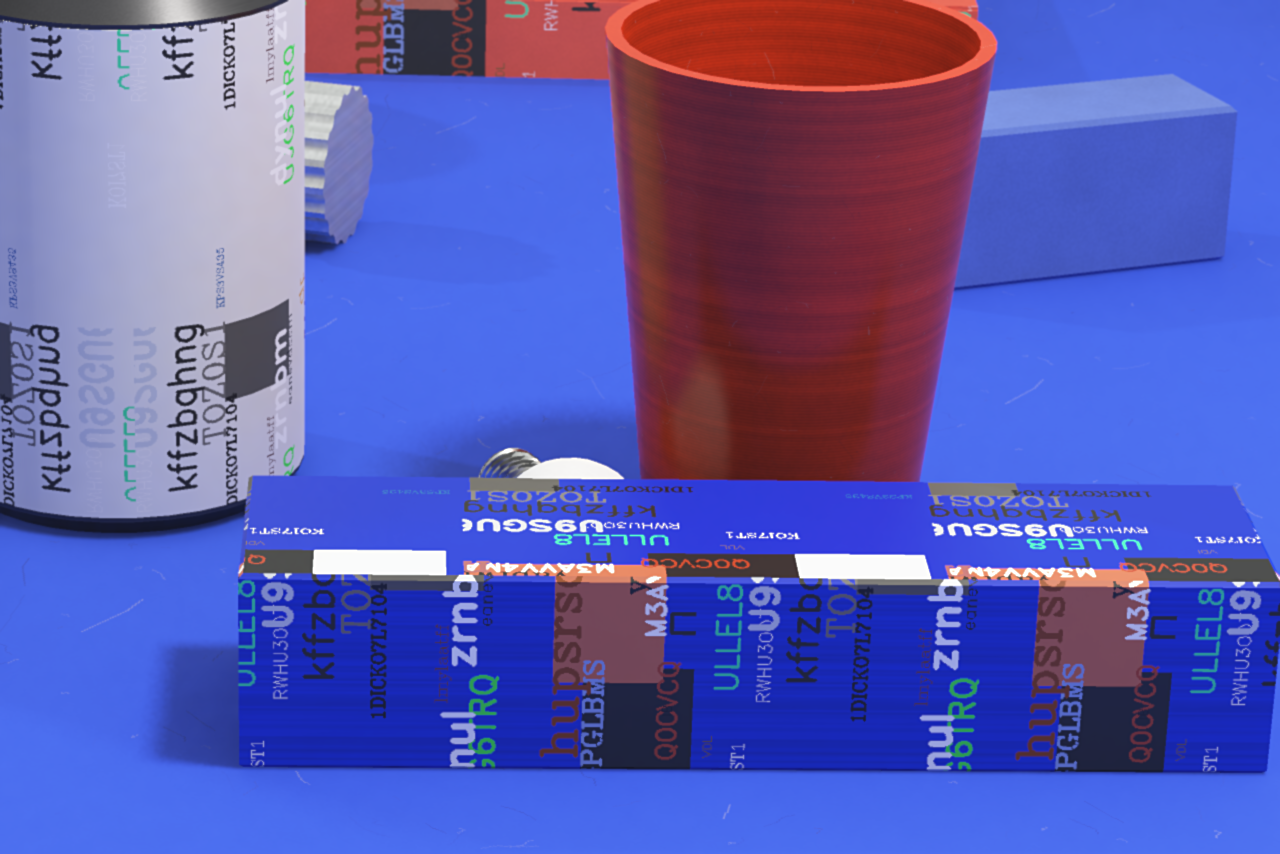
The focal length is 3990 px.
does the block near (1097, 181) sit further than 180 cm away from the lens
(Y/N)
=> N.
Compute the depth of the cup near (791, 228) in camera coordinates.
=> ~73.8 cm.
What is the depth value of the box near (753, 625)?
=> ~69.5 cm.
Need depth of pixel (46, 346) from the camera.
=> ~77.8 cm.
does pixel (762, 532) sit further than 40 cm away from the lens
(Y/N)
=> Y.
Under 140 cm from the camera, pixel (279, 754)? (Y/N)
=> Y.
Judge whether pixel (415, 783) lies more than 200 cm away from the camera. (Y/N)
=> N.
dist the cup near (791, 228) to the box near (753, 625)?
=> ~8.4 cm.
